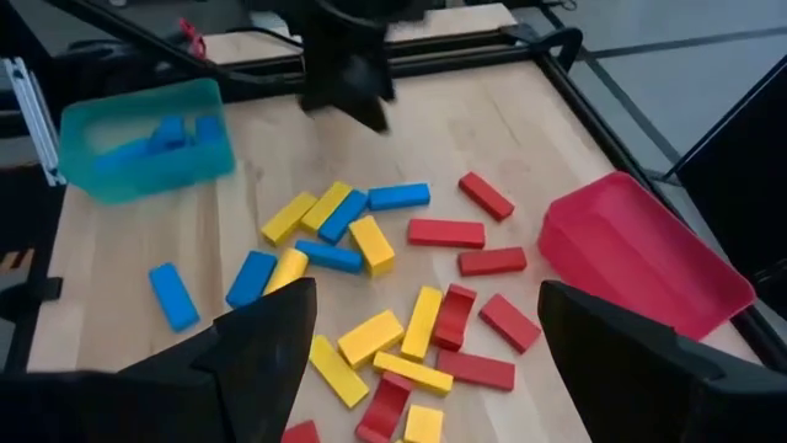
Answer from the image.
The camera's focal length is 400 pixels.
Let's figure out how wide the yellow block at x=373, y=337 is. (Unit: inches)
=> 1.2 inches.
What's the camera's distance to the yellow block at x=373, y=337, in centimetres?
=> 38.8 centimetres.
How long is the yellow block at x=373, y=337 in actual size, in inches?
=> 2.4 inches.
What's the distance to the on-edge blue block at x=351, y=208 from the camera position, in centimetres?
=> 49.0 centimetres.
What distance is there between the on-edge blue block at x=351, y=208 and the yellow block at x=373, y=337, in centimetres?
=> 16.8 centimetres.
